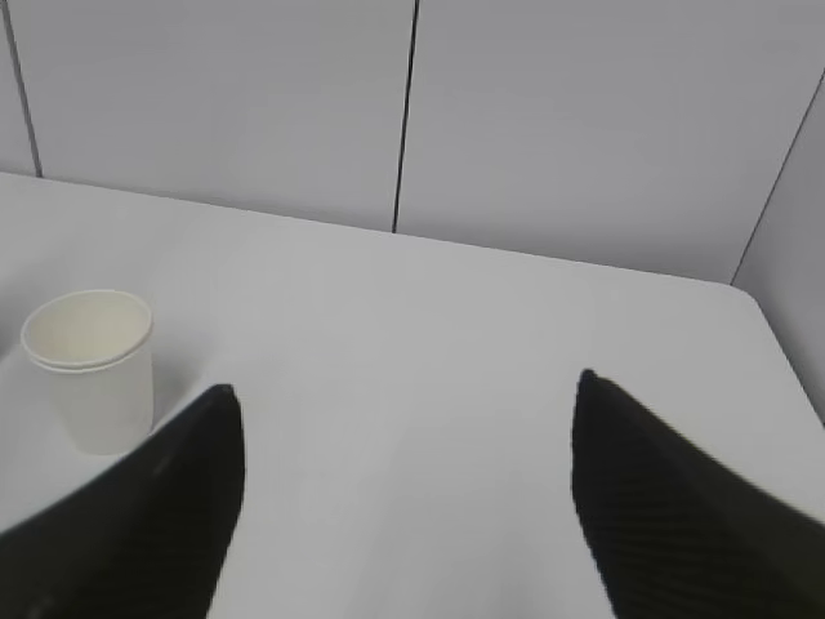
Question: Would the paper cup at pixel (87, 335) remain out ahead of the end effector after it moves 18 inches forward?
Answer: No.

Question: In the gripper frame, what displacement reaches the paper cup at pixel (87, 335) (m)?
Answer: Left 0.207 metres, down 0.130 metres, forward 0.274 metres.

